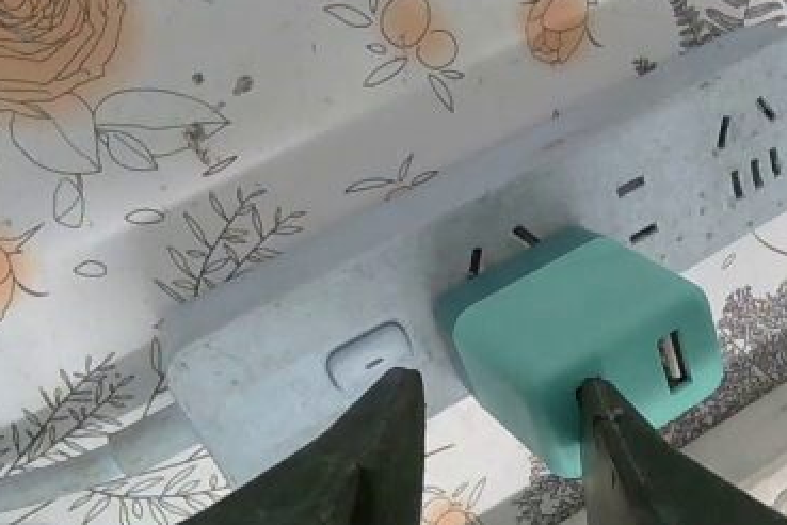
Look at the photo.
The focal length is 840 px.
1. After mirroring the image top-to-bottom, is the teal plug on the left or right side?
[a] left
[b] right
[b] right
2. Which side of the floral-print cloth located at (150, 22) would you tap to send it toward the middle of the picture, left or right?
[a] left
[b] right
[a] left
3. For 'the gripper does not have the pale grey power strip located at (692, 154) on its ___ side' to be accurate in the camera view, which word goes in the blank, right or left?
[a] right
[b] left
[b] left
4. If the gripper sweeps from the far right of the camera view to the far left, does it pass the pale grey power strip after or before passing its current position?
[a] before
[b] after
[a] before
